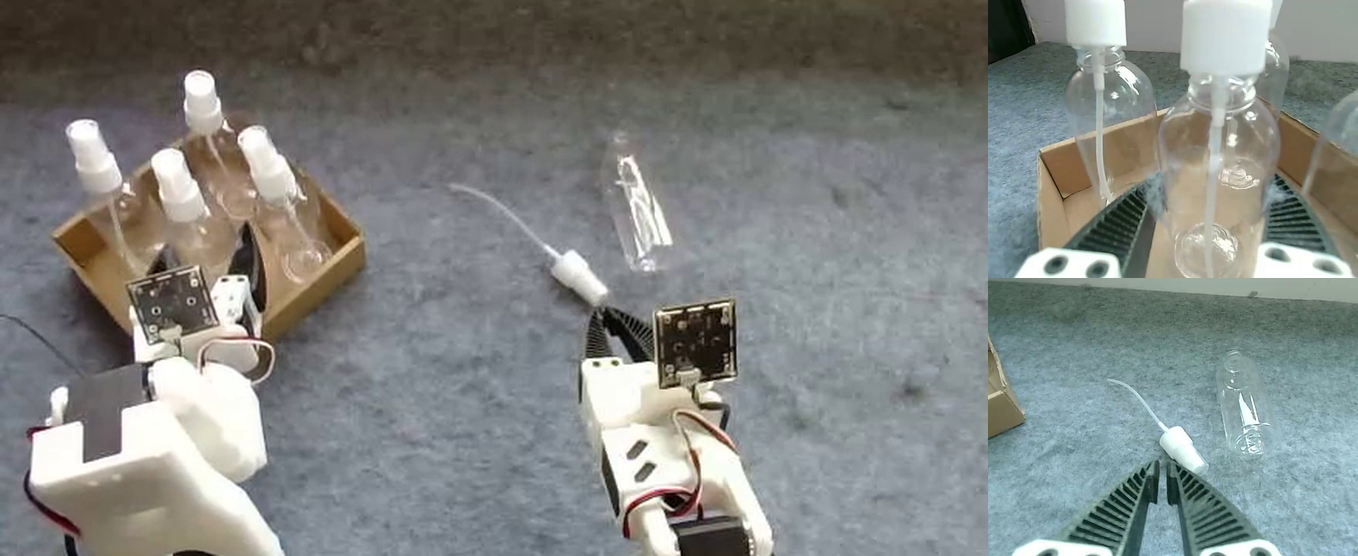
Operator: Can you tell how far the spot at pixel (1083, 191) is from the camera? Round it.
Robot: It's roughly 19cm from the lens.
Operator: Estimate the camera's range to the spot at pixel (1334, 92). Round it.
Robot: Roughly 26cm.
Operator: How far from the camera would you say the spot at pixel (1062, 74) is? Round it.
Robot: Estimated at 36cm.
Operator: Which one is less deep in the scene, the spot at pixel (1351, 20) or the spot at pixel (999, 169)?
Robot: Going with the spot at pixel (999, 169).
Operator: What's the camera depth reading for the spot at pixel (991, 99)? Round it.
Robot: 32cm.
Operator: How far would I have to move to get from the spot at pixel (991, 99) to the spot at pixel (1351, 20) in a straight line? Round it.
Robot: Around 44cm.
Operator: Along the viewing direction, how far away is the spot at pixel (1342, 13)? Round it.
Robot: Roughly 30cm.
